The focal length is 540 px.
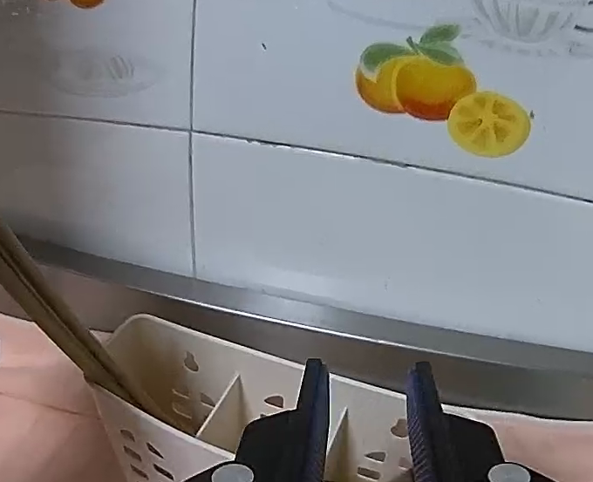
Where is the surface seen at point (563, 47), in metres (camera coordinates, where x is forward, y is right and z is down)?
(0.242, 0.137, -0.102)

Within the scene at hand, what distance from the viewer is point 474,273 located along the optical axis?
32.1cm

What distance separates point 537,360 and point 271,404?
176 mm

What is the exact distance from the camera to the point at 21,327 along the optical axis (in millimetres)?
416

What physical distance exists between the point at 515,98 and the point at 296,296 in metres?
0.19

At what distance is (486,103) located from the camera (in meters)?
0.27

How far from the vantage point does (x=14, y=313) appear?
0.42 metres

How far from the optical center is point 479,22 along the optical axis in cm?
25.0

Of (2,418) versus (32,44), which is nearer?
(32,44)

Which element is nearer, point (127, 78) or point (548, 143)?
point (548, 143)

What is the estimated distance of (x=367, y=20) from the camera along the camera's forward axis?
26.6 cm

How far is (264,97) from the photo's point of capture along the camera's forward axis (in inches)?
11.94

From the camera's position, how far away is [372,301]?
0.35 m

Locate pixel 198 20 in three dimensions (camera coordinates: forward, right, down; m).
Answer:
(0.290, -0.059, -0.127)

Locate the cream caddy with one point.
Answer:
(190,417)

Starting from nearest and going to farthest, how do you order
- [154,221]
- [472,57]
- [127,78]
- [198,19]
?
[472,57] → [198,19] → [127,78] → [154,221]

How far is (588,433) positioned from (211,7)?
14.58 inches

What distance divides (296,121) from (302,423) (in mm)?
231
